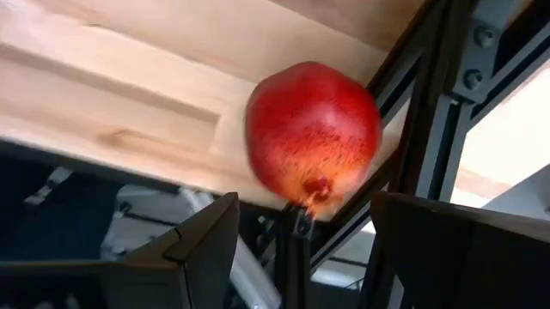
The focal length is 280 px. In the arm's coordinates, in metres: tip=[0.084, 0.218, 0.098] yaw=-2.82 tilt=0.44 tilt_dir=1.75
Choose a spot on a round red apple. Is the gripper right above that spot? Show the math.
Round red apple: at (313, 136)
Where the gripper would land: (307, 140)
Error right in the image ≈ 0.003 m
Error up in the image ≈ 0.001 m
Image right, in the arm's axes = (cos(yaw), sin(yaw)) = (cos(-2.82), sin(-2.82)) = (-0.949, -0.316)
Image up, in the arm's axes = (-sin(yaw), cos(yaw)) = (0.316, -0.949)
Move = error right × image right + error up × image up = 0.003 × (-0.949, -0.316) + 0.001 × (0.316, -0.949) = (-0.003, -0.002) m
Target = tip + move = (0.084, 0.218) + (-0.003, -0.002) = (0.081, 0.216) m
Length of the move = √((-0.003)² + (-0.002)²) = 0.004 m
Lined up (within 0.02 m)? 0.004 < 0.02, so yes
